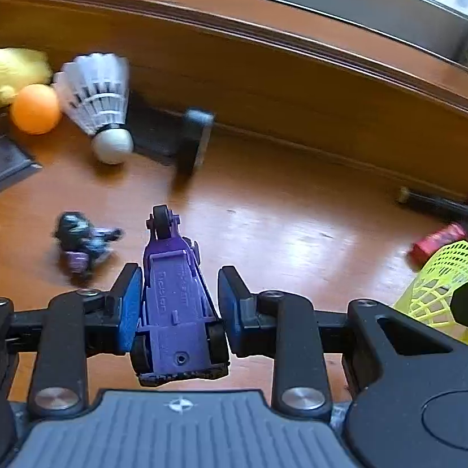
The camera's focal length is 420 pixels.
> Someone wants to drag the purple toy car to the white shuttlecock. Do they drag it right or left in the picture?
A: left
B: right
A
> Taking the white shuttlecock as the reference, is the purple toy car farther or closer from the camera's point of view?
A: farther
B: closer
B
> Compared with 4 centimetres, is the white shuttlecock narrower?
A: Yes
B: No
B
> Looking at the frame, which way is the purple toy car from the white shuttlecock, up or down?
A: down
B: up
A
